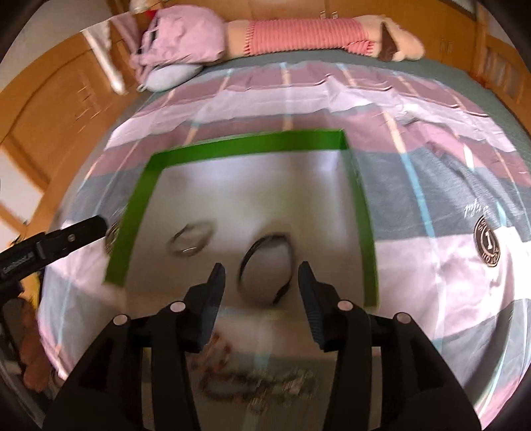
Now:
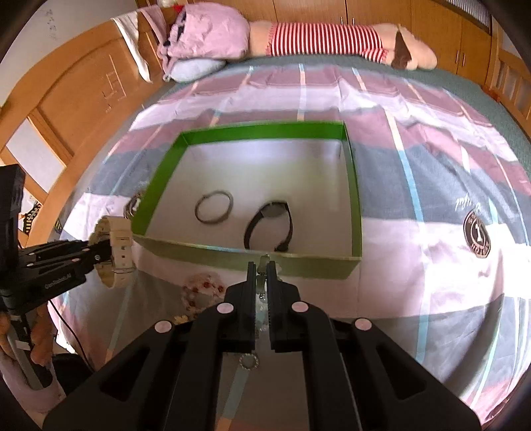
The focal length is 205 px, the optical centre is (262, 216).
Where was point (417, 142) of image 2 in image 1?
[419, 143]
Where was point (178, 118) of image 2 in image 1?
[153, 133]
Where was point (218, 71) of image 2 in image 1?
[194, 76]
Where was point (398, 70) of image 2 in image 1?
[384, 63]
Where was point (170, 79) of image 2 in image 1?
[144, 89]
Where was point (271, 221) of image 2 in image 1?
[266, 254]
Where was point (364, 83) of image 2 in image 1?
[353, 79]
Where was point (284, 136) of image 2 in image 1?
[273, 150]
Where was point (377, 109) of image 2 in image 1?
[372, 107]
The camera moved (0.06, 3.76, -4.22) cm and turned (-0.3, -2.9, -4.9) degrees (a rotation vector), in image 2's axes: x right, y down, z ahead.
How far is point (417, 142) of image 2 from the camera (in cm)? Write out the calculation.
In image 1: (419, 143)
Lens distortion: too large to triangulate
Depth: about 27.5 cm
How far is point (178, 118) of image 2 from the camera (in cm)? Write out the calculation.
In image 1: (153, 133)
Lens distortion: too large to triangulate
Depth: about 50.4 cm
